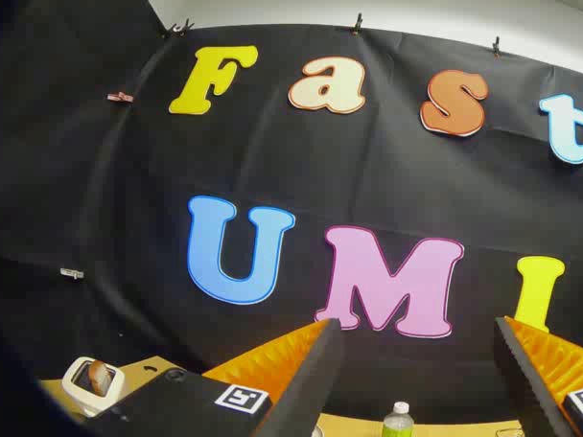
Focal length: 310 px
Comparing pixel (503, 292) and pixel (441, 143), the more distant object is pixel (441, 143).
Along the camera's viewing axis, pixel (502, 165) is 701 millimetres out.
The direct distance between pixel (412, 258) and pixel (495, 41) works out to 1062 millimetres.
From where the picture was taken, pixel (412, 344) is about 689 millimetres away.
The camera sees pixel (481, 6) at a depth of 1030 millimetres.
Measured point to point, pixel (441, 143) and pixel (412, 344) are 630 millimetres apart.
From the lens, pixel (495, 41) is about 874 millimetres away.
